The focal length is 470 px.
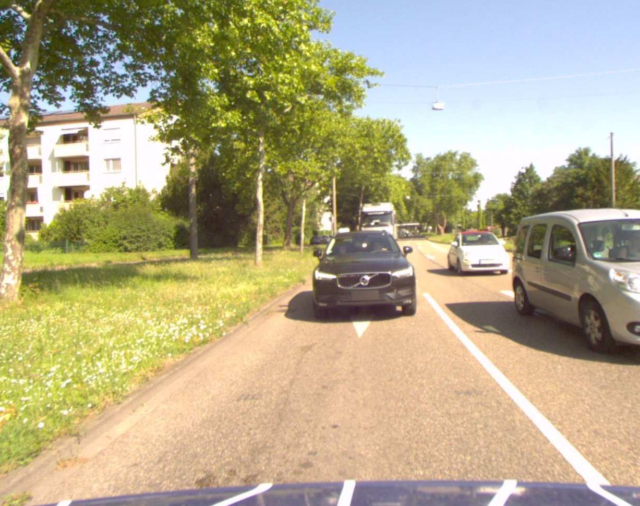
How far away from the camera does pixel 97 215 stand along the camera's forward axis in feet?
112

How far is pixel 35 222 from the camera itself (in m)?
50.3

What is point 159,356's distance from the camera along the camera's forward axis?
5992 mm

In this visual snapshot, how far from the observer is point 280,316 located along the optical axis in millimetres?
10293

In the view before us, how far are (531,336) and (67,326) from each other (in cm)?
771

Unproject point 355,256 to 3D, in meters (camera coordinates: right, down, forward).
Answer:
(0.94, 0.08, 11.52)

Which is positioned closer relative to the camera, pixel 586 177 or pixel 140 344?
pixel 140 344

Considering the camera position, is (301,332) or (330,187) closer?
(301,332)

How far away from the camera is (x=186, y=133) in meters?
16.5

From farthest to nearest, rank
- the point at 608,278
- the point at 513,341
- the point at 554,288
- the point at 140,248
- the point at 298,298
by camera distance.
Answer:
1. the point at 140,248
2. the point at 298,298
3. the point at 513,341
4. the point at 554,288
5. the point at 608,278

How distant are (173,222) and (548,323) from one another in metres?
36.7

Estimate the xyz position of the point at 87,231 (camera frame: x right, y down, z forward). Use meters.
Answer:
(-15.57, -1.50, 33.39)

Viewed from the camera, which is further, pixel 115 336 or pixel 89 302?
pixel 89 302

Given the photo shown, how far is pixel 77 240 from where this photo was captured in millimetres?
34174

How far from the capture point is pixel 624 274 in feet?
18.3

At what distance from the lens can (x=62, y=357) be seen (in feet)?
20.6

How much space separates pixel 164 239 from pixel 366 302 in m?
32.6

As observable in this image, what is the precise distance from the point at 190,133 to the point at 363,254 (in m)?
7.90

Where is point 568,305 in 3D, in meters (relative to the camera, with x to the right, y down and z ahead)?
(3.34, 0.71, 6.13)

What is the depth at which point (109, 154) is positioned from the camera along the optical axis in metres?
45.2

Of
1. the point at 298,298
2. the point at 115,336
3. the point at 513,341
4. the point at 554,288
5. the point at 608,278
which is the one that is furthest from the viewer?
the point at 298,298

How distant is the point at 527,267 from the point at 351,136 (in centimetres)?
2796

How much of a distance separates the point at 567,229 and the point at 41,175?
2006 inches
